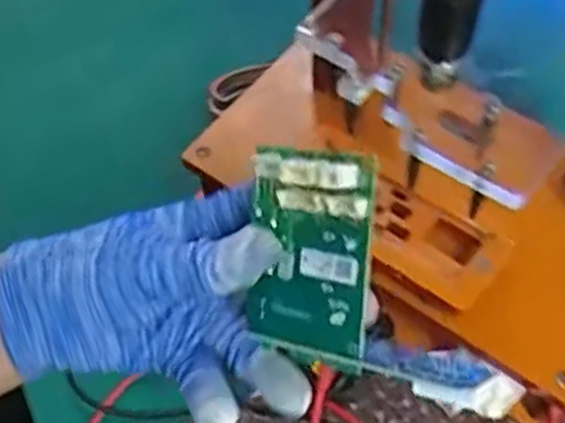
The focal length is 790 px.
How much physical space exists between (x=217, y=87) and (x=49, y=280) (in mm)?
240

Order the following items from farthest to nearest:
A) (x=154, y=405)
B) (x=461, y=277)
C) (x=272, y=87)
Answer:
(x=272, y=87) → (x=154, y=405) → (x=461, y=277)

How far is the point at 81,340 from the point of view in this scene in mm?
340

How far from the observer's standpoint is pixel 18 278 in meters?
0.331

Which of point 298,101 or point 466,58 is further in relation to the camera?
point 298,101

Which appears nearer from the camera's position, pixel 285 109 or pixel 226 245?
pixel 226 245

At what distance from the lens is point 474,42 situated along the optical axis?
341 millimetres

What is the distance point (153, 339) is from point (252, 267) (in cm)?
6.5

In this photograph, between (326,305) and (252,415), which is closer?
(326,305)

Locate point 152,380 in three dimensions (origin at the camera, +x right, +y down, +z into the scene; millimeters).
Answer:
(-73, 95, 442)

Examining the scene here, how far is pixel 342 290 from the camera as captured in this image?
0.310 metres

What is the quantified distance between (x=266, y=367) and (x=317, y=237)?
0.070 metres

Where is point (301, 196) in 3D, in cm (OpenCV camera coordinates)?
(0.7, -0.6, 30.8)

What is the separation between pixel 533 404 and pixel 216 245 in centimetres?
21.1

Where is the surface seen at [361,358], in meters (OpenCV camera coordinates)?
(0.031, 0.058, 0.312)

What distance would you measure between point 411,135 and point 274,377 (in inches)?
4.69

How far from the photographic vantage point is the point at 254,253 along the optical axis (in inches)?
12.55

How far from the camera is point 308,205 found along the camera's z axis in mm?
306

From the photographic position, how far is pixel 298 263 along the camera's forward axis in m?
0.318

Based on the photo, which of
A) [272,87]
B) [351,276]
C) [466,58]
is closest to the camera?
[351,276]

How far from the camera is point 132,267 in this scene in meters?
0.322

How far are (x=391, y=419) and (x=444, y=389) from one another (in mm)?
139

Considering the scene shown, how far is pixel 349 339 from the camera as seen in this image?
1.022 ft
